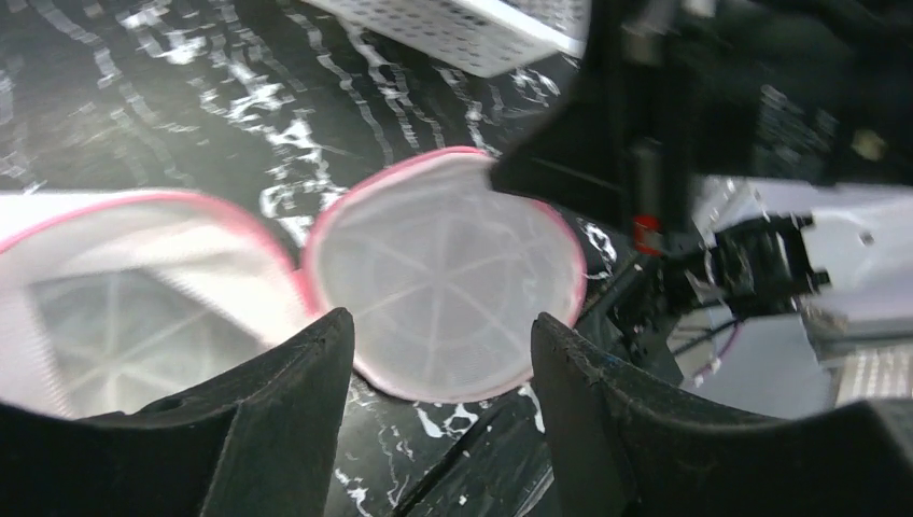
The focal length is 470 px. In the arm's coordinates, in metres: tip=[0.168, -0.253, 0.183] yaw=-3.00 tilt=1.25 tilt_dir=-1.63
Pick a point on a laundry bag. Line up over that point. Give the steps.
Laundry bag: pixel (445, 257)
Where the gripper would land: (300, 363)
Offset right in the picture ≈ 0.053 m
Offset up in the picture ≈ 0.055 m
Picture right, in the arm's axes = (cos(yaw), sin(yaw)) = (cos(-3.00), sin(-3.00)) = (-0.990, -0.141)
Picture up, in the arm's axes = (-sin(yaw), cos(yaw)) = (0.141, -0.990)
Move = offset right × picture right + offset up × picture up = 0.053 × (-0.990, -0.141) + 0.055 × (0.141, -0.990) = (-0.045, -0.062) m
Goal = tip + move = (0.168, -0.253) + (-0.045, -0.062) = (0.123, -0.315) m
Distance to move = √((-0.045)² + (-0.062)²) = 0.077 m
Lined up already (within 0.02 m)? 0.077 ≥ 0.02, so no
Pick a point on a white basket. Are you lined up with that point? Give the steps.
White basket: pixel (486, 37)
Where the gripper would land: (300, 363)
Offset right in the picture ≈ 0.095 m
Offset up in the picture ≈ 0.239 m
Picture right, in the arm's axes = (cos(yaw), sin(yaw)) = (cos(-3.00), sin(-3.00)) = (-0.990, -0.141)
Picture up, in the arm's axes = (-sin(yaw), cos(yaw)) = (0.141, -0.990)
Move = offset right × picture right + offset up × picture up = 0.095 × (-0.990, -0.141) + 0.239 × (0.141, -0.990) = (-0.060, -0.250) m
Goal = tip + move = (0.168, -0.253) + (-0.060, -0.250) = (0.108, -0.503) m
Distance to move = √((-0.060)² + (-0.250)²) = 0.257 m
Lined up (within 0.02 m)? 0.257 ≥ 0.02, so no
